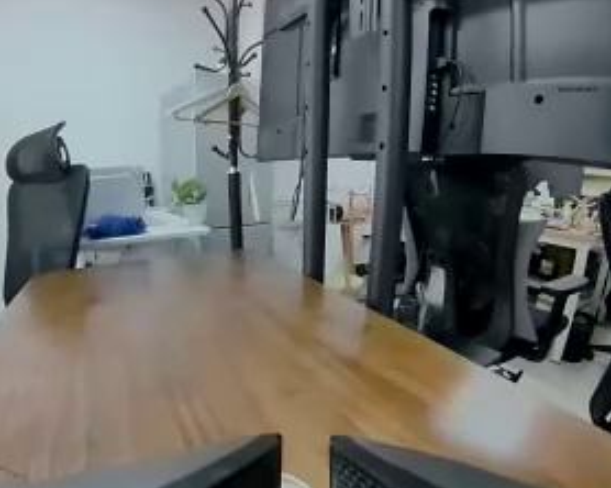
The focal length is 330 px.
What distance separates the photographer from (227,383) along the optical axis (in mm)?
312

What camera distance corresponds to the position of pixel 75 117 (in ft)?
5.615

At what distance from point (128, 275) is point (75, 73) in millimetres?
1770

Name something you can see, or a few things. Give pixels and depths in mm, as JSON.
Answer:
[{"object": "table", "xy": [159, 348], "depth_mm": 379}]

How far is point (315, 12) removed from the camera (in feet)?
1.974

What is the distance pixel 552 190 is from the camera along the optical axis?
6.499 feet

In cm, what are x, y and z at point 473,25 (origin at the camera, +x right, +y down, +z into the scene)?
(27.0, -36.5, 46.0)

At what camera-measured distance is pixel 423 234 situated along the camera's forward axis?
1.145 meters

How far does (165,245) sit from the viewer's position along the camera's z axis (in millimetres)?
1255

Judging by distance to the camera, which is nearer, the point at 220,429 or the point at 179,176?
the point at 220,429

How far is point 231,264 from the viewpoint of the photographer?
2.584 ft

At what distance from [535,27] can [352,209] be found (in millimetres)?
1424

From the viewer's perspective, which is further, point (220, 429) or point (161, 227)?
point (161, 227)

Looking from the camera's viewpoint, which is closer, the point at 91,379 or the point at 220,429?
the point at 220,429

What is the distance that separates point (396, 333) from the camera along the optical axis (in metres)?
0.431

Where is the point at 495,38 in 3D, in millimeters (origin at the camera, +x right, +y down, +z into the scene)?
(290, -326, 433)

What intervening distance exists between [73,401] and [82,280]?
0.483 m

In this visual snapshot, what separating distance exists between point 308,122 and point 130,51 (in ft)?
6.178
